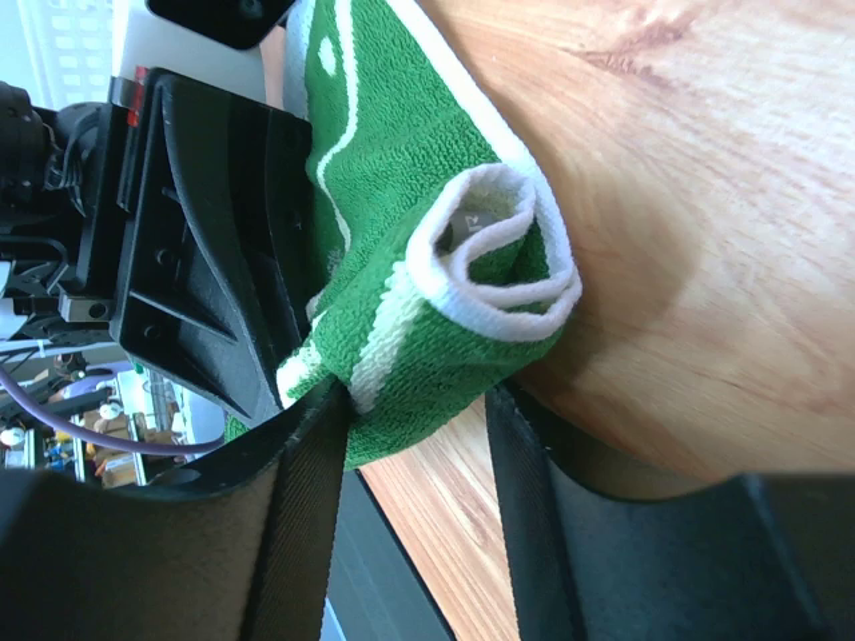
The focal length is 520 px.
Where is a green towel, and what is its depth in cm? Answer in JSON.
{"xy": [444, 266], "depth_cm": 10.4}
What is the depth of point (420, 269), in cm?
10.4
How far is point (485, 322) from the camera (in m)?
0.103
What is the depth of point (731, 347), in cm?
9.1
